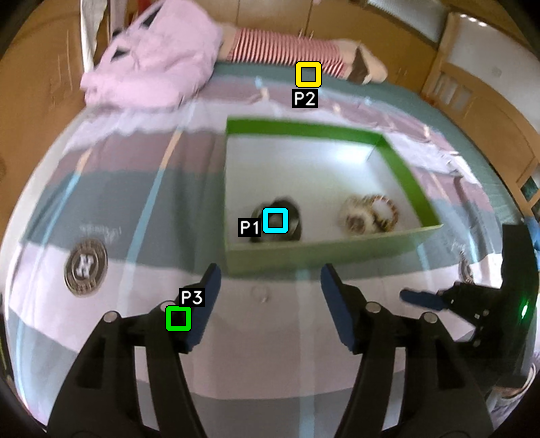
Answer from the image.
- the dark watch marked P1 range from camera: 24.8 cm
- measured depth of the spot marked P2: 72.5 cm
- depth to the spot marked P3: 7.1 cm
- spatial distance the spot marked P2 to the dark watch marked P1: 78.5 cm
